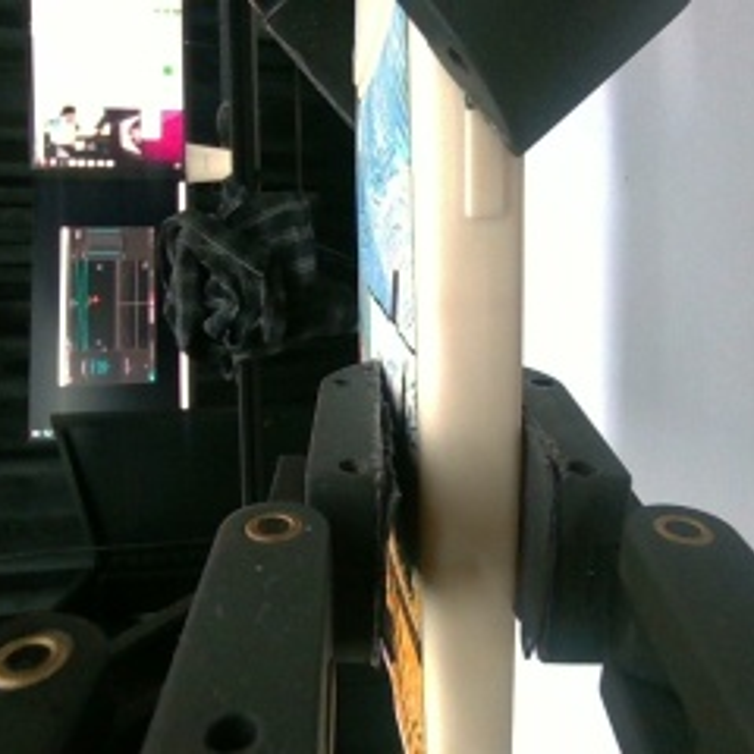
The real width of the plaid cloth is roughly 254 millimeters.
